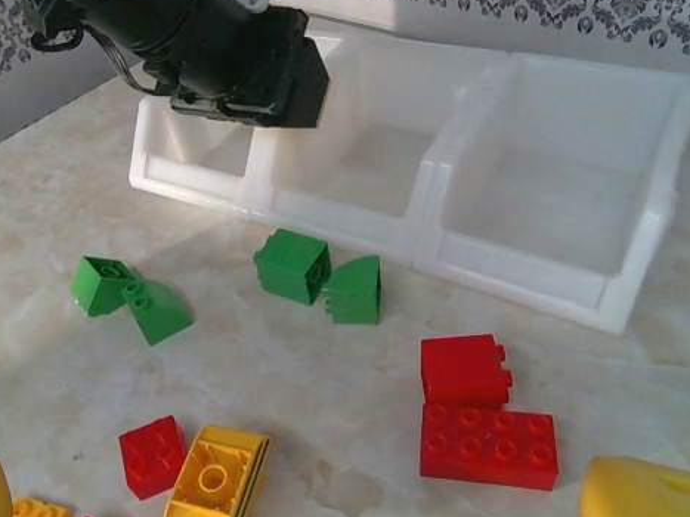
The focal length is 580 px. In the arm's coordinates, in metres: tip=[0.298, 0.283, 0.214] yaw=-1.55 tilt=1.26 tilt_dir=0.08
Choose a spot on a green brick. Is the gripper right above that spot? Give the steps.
Green brick: pixel (294, 265)
Spot straight below the gripper: below the picture
Error right in the picture ≈ -0.025 m
Error up in the picture ≈ 0.228 m
Picture right, in the arm's axes = (cos(yaw), sin(yaw)) = (cos(-1.55), sin(-1.55)) = (0.021, -1.000)
Picture up, in the arm's axes = (-sin(yaw), cos(yaw)) = (1.000, 0.021)
Move = error right * picture right + error up * picture up = -0.025 * (0.021, -1.000) + 0.228 * (1.000, 0.021) = (0.227, 0.030) m
New position = tip + move = (0.298, 0.283) + (0.227, 0.030) = (0.525, 0.313) m
Length of the move = sqrt(0.227^2 + 0.030^2) = 0.229 m
Lined up (within 0.02 m)? 0.229 >= 0.02, so no
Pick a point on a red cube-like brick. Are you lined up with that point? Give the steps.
Red cube-like brick: pixel (152, 446)
Spot straight below the gripper: below the picture
Error right in the picture ≈ -0.106 m
Error up in the picture ≈ 0.115 m
Picture right, in the arm's axes = (cos(yaw), sin(yaw)) = (cos(-1.55), sin(-1.55)) = (0.021, -1.000)
Picture up, in the arm's axes = (-sin(yaw), cos(yaw)) = (1.000, 0.021)
Move = error right * picture right + error up * picture up = -0.106 * (0.021, -1.000) + 0.115 * (1.000, 0.021) = (0.113, 0.108) m
New position = tip + move = (0.298, 0.283) + (0.113, 0.108) = (0.411, 0.391) m
Length of the move = sqrt(0.113^2 + 0.108^2) = 0.156 m
Lined up (within 0.02 m)? 0.156 >= 0.02, so no
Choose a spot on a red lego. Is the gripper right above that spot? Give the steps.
Red lego: pixel (477, 445)
Spot straight below the gripper: below the picture
Error right in the picture ≈ 0.061 m
Error up in the picture ≈ 0.100 m
Picture right, in the arm's axes = (cos(yaw), sin(yaw)) = (cos(-1.55), sin(-1.55)) = (0.021, -1.000)
Picture up, in the arm's axes = (-sin(yaw), cos(yaw)) = (1.000, 0.021)
Move = error right * picture right + error up * picture up = 0.061 * (0.021, -1.000) + 0.100 * (1.000, 0.021) = (0.101, -0.059) m
New position = tip + move = (0.298, 0.283) + (0.101, -0.059) = (0.399, 0.224) m
Length of the move = sqrt(0.101^2 + (-0.059)^2) = 0.117 m
Lined up (within 0.02 m)? 0.117 >= 0.02, so no
